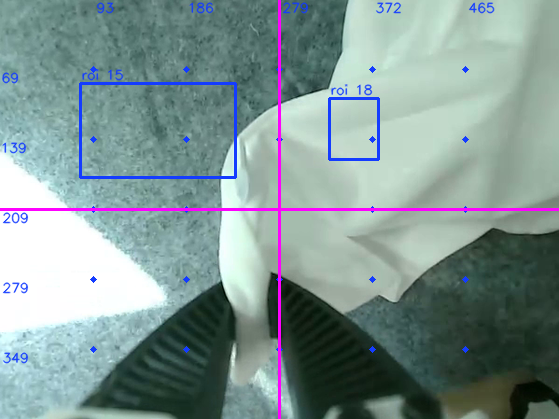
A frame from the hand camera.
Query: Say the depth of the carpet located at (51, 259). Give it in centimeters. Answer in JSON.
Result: {"answer_cm": 19.9}
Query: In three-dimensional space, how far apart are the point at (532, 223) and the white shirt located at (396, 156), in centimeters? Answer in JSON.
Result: {"answer_cm": 6.4}
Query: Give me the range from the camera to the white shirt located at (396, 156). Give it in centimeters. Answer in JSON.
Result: {"answer_cm": 13.9}
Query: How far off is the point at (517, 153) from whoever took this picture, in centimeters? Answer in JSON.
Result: {"answer_cm": 14.2}
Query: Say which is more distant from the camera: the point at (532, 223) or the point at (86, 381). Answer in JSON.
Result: {"answer": "point at (86, 381)"}
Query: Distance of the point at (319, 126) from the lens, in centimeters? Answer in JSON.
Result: {"answer_cm": 14.0}
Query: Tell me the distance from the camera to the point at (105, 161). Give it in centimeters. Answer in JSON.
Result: {"answer_cm": 18.4}
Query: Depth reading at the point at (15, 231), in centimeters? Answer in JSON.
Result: {"answer_cm": 19.8}
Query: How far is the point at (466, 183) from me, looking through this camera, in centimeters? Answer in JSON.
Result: {"answer_cm": 14.1}
